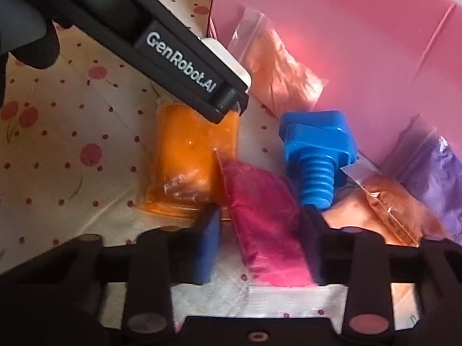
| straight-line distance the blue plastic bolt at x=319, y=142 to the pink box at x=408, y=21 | 7.1 cm |
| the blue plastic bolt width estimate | 3.6 cm |
